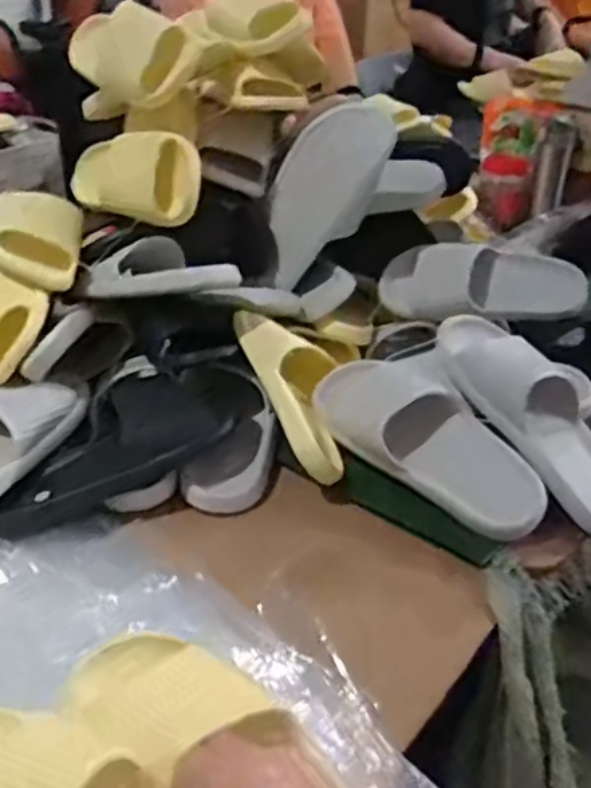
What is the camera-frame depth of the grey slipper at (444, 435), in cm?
77.7
